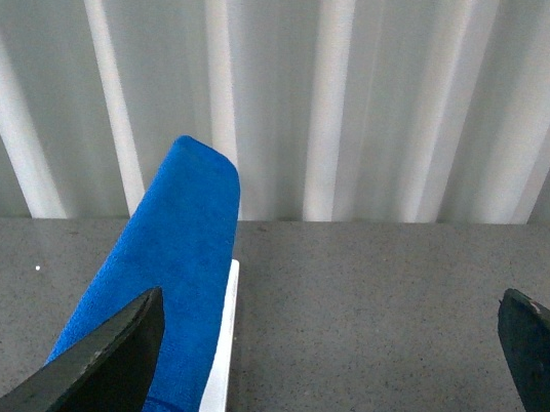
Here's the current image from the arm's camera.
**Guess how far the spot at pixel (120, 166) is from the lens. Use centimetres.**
62

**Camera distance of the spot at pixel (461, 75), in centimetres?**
54

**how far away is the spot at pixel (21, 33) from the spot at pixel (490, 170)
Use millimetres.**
697

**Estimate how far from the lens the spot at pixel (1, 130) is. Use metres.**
0.59

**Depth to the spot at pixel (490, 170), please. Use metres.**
0.65

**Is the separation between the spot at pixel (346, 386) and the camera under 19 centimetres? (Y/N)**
N

